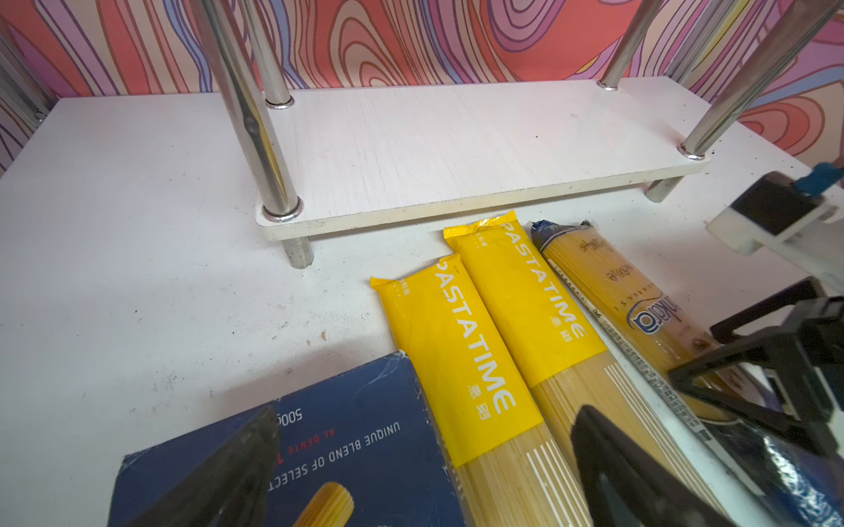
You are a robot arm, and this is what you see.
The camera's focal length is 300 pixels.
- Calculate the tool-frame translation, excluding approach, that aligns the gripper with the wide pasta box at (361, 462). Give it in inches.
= left: 1.2 and down: 2.3
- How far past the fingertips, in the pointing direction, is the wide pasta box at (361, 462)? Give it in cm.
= 2.5
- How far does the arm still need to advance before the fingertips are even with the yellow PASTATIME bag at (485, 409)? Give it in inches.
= 3.0
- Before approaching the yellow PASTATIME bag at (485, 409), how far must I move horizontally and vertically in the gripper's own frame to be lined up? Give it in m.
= right: 0.043 and down: 0.092
